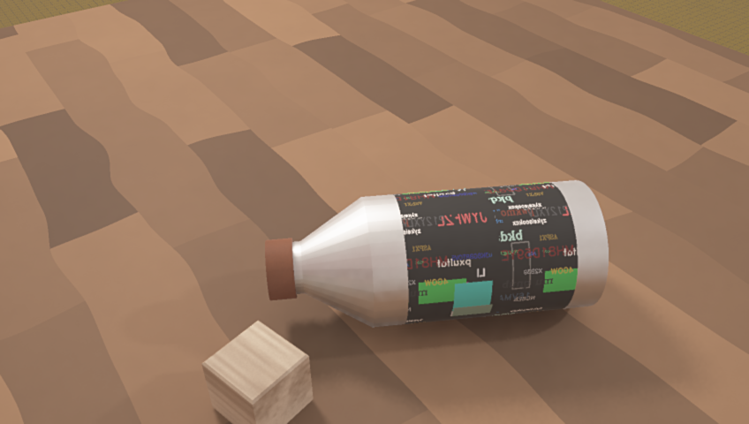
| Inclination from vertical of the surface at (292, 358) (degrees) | 89 |
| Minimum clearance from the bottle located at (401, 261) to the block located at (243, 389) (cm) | 1.7 |
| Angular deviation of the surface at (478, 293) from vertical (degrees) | 6 |
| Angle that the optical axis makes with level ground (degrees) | 38 |
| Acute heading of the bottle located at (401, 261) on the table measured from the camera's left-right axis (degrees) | 7 |
